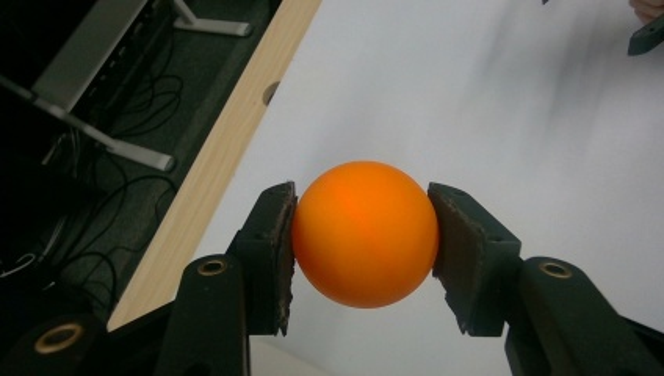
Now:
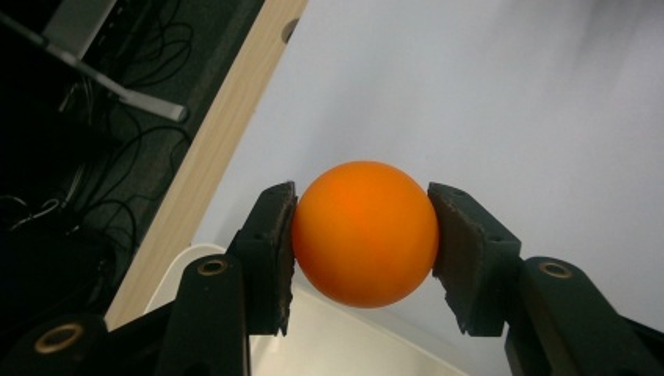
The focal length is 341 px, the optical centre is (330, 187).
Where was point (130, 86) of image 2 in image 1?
[118, 136]
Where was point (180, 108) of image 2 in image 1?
[168, 158]
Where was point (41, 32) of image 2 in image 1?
[30, 87]
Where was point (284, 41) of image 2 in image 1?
[265, 103]
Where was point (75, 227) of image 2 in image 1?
[51, 283]
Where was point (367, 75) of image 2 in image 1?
[346, 139]
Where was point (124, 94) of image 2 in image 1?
[111, 144]
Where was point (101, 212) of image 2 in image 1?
[80, 265]
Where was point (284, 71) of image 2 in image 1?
[264, 134]
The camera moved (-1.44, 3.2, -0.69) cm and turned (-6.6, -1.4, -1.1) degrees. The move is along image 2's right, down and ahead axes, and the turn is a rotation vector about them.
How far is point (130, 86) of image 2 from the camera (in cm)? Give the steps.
In image 1: (118, 136)
Lens distortion: small
With the camera's turn undone = (118, 136) rotated by (6.6, 1.4, 1.1) degrees = (126, 92)
Disparity in y = 92 - 86 = 6 px, too small to triangulate
Depth by eye: about 156.8 cm
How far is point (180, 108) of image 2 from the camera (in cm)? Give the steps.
In image 1: (168, 158)
Lens distortion: small
With the camera's turn undone = (168, 158) rotated by (6.6, 1.4, 1.1) degrees = (176, 115)
Disparity in y = 115 - 108 = 7 px, too small to triangulate
Depth by eye: about 139.7 cm
